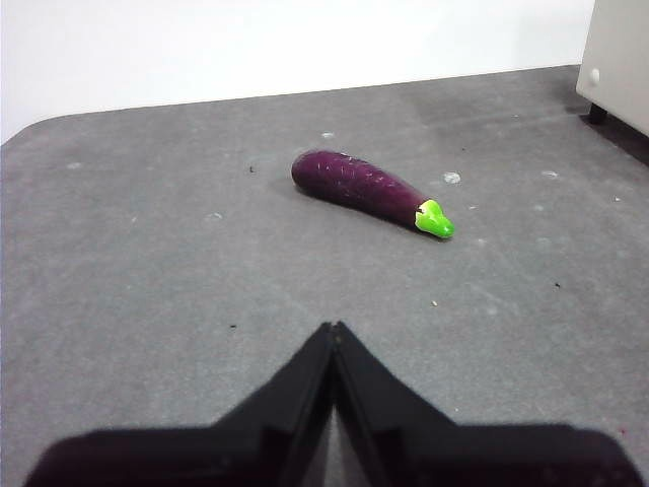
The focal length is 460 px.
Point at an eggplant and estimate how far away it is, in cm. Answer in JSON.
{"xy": [339, 178], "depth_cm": 40.2}
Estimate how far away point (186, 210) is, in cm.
43.2
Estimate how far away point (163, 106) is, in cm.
70.7
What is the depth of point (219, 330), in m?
0.298
